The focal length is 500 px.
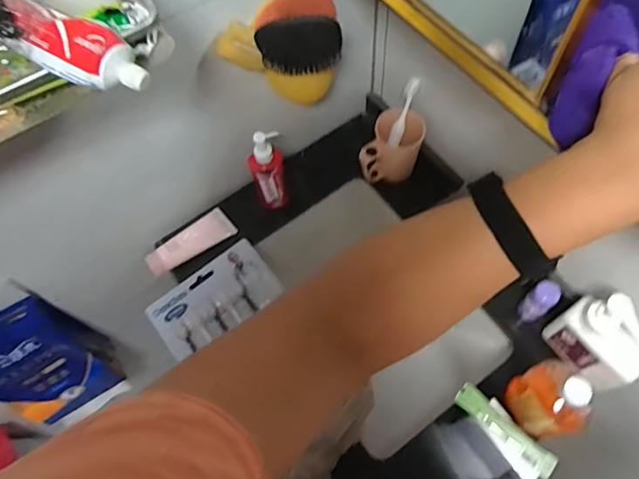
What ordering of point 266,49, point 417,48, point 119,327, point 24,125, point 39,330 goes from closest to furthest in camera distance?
point 24,125
point 266,49
point 417,48
point 39,330
point 119,327

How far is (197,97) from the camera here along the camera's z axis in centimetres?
68.0

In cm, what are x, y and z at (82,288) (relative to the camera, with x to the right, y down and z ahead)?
(-39.6, 8.0, 85.9)

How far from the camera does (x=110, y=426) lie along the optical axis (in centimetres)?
24.0

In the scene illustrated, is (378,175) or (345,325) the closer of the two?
(345,325)

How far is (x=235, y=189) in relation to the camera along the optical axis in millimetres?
903

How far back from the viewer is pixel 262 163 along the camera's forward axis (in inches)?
29.81

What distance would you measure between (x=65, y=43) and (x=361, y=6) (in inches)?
18.24

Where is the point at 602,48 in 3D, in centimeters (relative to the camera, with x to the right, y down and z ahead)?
(21.5, -14.5, 37.1)

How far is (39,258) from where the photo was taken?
2.541ft

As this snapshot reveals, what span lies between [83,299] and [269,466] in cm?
67.8

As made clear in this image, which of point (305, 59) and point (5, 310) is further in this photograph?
point (5, 310)

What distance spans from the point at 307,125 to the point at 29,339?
0.575 metres

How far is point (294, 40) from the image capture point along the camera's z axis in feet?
1.914

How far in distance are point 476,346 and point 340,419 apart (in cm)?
28.3

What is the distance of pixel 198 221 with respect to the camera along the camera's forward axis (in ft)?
2.808

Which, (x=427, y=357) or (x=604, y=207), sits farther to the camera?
(x=427, y=357)

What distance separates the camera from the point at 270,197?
0.822 meters

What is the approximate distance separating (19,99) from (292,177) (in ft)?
1.924

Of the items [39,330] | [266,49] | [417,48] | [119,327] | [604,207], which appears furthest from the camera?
[119,327]

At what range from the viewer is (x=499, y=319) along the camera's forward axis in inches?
34.05

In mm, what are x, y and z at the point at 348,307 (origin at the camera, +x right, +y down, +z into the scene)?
(20, 45, 343)

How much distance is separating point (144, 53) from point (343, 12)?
0.373m
